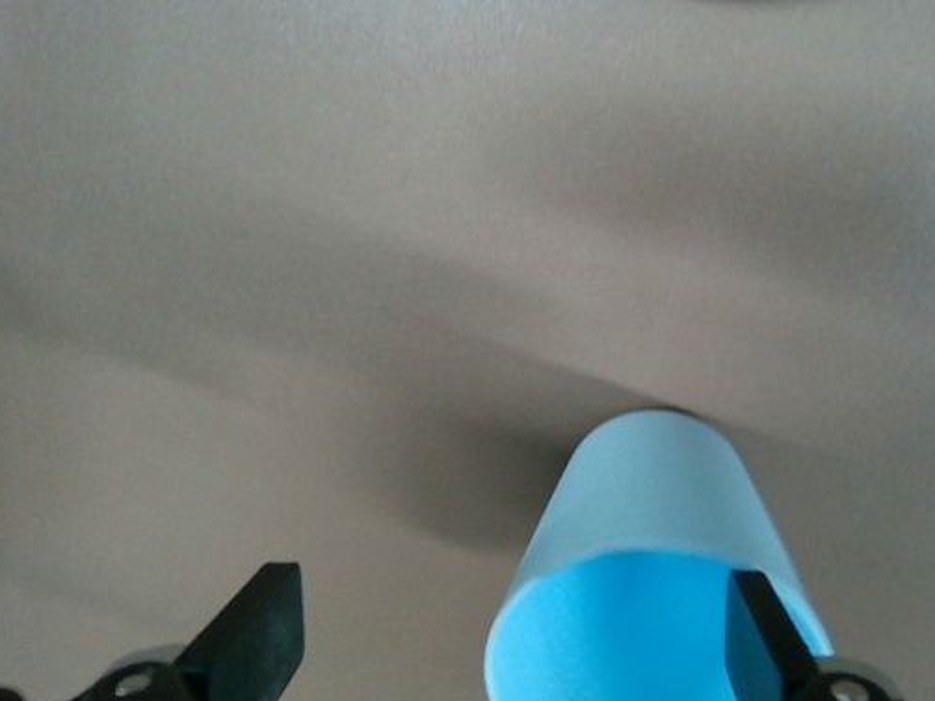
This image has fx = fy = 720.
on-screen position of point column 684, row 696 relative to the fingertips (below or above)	Below.
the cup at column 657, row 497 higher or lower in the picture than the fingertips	Higher.
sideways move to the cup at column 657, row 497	Right: 3.3 centimeters.
